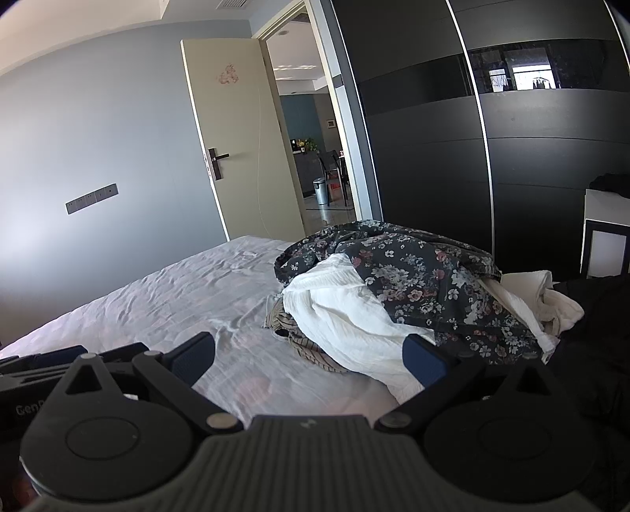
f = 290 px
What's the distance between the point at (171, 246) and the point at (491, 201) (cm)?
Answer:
~218 cm.
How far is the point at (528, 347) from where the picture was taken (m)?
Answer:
~0.32 m.
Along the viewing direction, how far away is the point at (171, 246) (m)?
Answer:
~2.09 m.
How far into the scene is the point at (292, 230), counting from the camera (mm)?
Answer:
~2634 mm.
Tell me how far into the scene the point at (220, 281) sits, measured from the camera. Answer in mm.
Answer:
~1026 mm.
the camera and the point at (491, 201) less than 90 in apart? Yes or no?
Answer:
Yes.
